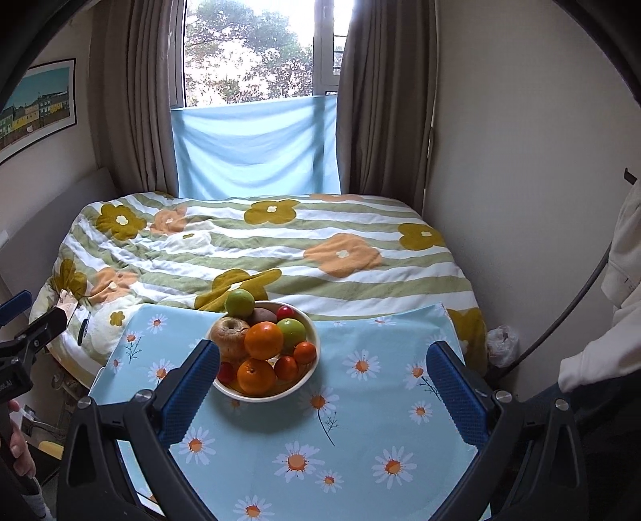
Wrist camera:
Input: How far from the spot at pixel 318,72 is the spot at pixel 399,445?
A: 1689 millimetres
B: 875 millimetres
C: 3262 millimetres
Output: A: 1689 millimetres
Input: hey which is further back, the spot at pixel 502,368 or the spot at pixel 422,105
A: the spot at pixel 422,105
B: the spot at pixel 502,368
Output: A: the spot at pixel 422,105
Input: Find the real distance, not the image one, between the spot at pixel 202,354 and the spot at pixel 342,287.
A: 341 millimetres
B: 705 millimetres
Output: B: 705 millimetres
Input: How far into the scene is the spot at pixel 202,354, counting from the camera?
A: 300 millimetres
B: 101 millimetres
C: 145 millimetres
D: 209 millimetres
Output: B: 101 millimetres
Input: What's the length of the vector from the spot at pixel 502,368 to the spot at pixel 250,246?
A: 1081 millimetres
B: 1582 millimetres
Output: A: 1081 millimetres
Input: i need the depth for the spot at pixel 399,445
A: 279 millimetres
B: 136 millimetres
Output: A: 279 millimetres
